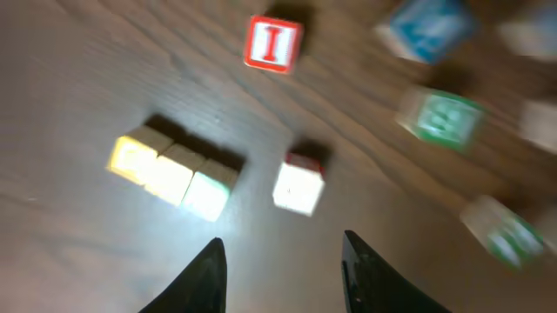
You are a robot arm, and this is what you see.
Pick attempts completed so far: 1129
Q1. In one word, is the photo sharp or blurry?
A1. Blurry

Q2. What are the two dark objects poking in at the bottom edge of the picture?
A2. Black gripper fingers

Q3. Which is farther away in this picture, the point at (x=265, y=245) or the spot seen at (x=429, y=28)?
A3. point at (x=265, y=245)

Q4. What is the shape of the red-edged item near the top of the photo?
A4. It is shaped like a cube.

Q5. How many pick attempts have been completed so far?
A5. 1129 pick attempts

